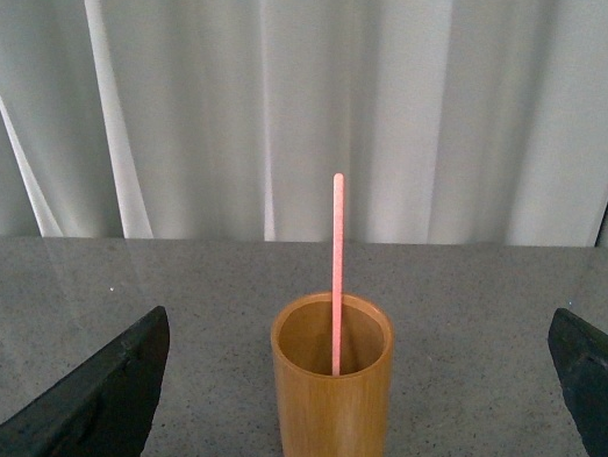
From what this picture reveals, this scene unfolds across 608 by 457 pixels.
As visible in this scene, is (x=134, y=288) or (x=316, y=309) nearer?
(x=316, y=309)

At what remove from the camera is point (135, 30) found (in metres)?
0.506

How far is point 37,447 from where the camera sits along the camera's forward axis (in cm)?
6.4

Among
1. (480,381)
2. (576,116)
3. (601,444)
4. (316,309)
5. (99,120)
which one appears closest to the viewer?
(601,444)

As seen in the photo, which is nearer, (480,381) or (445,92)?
(480,381)

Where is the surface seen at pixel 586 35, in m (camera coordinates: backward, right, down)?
(-0.489, 0.308, -0.211)

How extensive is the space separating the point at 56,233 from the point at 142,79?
0.934ft

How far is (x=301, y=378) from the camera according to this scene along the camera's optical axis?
29.0 cm

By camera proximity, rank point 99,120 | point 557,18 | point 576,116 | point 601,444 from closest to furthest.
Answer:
1. point 601,444
2. point 557,18
3. point 576,116
4. point 99,120

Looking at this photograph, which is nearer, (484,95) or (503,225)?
(484,95)

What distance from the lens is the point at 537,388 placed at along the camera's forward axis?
16.91 inches

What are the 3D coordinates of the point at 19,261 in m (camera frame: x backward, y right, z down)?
(-0.625, -0.383, 0.044)

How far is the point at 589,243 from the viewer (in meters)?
0.637

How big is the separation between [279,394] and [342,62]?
378 mm

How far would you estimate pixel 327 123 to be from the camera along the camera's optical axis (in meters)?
0.564

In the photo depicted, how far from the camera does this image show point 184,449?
38.8 cm

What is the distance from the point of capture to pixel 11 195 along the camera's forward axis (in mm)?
666

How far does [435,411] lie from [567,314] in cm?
35.5

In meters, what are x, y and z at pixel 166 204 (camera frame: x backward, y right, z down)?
(-0.637, -0.188, -0.034)

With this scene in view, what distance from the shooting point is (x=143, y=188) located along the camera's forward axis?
0.616 meters

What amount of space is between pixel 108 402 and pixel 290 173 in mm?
528

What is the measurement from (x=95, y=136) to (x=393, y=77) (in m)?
0.400

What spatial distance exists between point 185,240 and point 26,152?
0.753 feet
